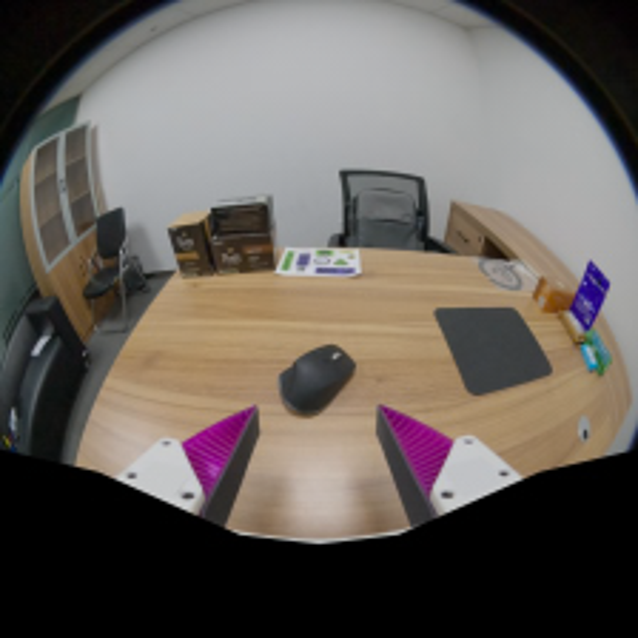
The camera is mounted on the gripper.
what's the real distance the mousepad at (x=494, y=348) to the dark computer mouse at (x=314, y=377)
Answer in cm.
That's roughly 34.3 cm.
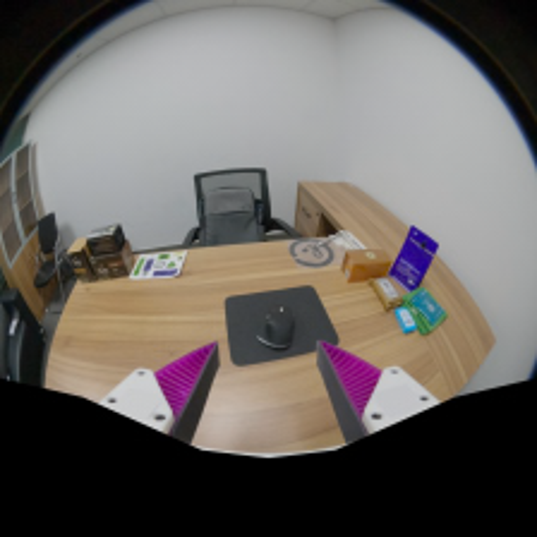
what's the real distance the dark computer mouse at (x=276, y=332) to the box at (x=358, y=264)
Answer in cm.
That's roughly 31.7 cm.
